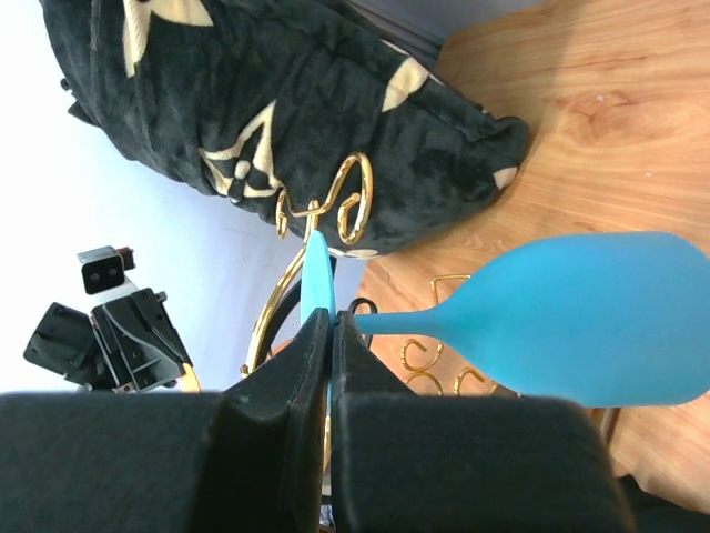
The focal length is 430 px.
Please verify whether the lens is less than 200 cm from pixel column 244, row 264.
Yes.

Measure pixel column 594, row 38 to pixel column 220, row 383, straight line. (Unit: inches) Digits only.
35.4

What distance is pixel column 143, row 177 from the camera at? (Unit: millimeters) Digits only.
774

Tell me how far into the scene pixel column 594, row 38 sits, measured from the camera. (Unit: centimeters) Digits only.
46.7

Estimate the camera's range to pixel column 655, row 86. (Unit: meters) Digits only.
0.389

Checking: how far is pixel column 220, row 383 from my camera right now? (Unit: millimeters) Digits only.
955

